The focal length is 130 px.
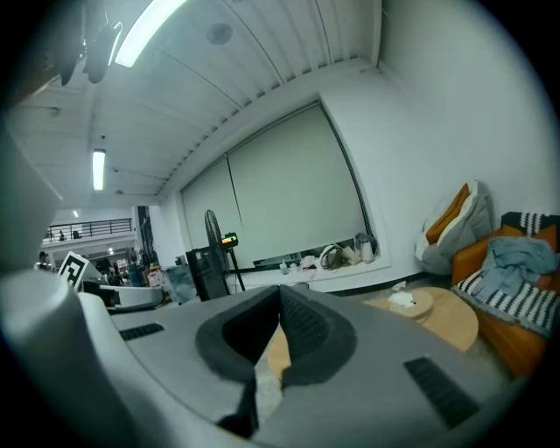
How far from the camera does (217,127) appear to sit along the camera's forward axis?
1829 millimetres

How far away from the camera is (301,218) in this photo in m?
1.732

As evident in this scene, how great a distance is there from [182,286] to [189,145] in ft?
9.254

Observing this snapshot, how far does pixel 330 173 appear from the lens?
154.4 centimetres

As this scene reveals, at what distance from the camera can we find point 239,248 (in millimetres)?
2172

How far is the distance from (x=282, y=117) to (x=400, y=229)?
2115 millimetres

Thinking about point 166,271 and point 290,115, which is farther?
point 166,271

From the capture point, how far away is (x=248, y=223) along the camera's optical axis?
2.058 metres

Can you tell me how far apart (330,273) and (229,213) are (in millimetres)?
1794

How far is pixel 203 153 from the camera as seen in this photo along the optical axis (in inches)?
81.24

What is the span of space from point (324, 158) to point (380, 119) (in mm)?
833

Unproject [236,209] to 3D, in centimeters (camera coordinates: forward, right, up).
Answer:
(212.4, -69.2, 21.0)

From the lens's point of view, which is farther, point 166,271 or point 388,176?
point 166,271

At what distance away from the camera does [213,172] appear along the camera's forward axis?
2297mm

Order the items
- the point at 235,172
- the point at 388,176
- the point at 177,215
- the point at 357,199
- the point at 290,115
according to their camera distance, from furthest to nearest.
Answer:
1. the point at 177,215
2. the point at 235,172
3. the point at 290,115
4. the point at 357,199
5. the point at 388,176

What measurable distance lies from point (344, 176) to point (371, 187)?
402mm

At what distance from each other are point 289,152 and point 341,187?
2.810 ft

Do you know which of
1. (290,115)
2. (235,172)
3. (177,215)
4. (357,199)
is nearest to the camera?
(357,199)

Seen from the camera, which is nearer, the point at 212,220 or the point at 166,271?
the point at 212,220

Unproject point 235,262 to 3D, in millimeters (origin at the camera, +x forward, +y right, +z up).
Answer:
(1404, -477, -445)

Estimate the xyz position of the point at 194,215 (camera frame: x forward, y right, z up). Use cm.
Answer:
(262.5, -184.3, 14.4)

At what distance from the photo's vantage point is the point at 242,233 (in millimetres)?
2110

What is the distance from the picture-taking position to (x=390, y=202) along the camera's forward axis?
3.621ft
